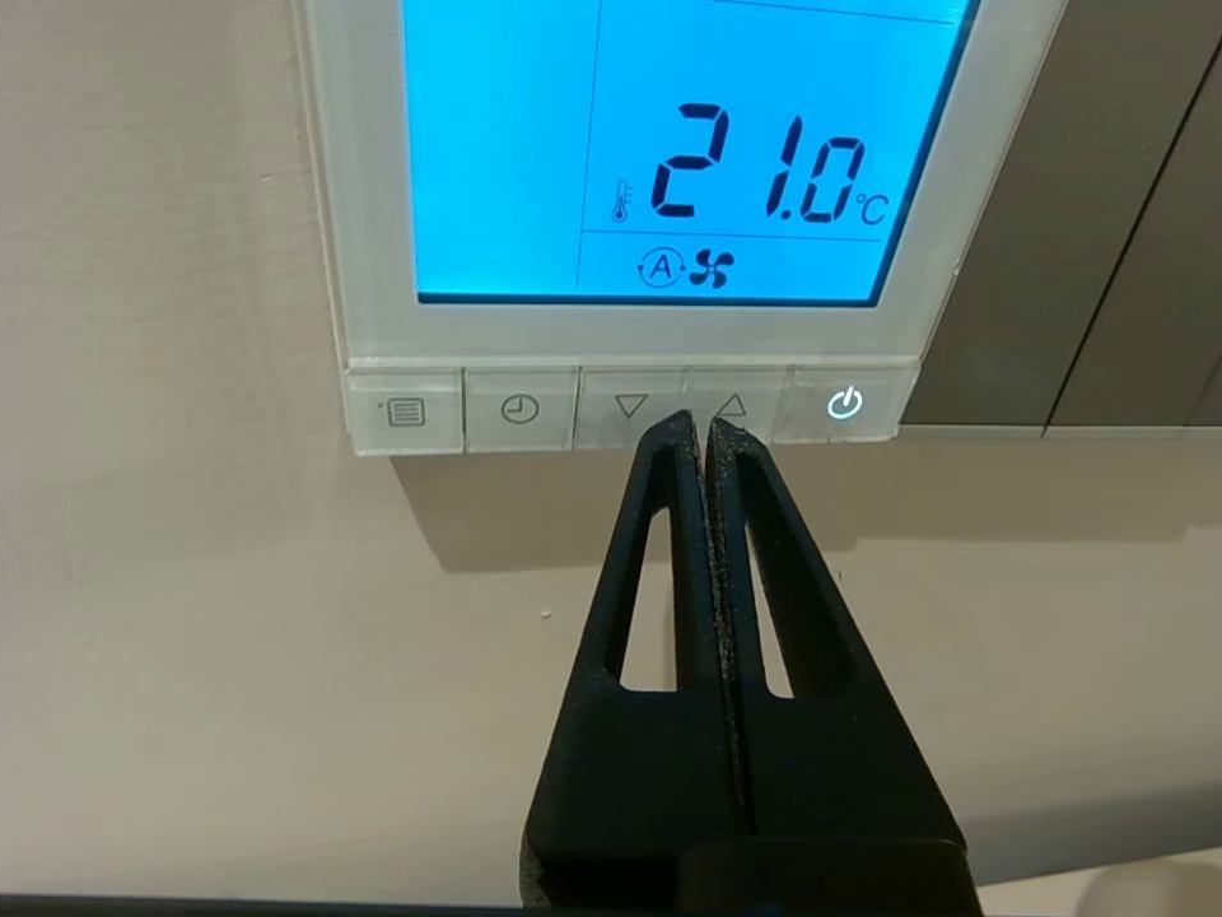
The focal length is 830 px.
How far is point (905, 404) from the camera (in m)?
0.131
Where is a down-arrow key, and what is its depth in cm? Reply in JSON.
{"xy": [632, 406], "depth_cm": 12.2}
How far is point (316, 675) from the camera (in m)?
0.174
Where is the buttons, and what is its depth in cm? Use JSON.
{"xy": [521, 410], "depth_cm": 11.9}
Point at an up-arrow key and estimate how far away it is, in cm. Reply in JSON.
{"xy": [733, 406], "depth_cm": 12.5}
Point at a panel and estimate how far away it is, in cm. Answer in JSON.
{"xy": [365, 191], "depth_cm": 9.6}
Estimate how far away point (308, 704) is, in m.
0.180
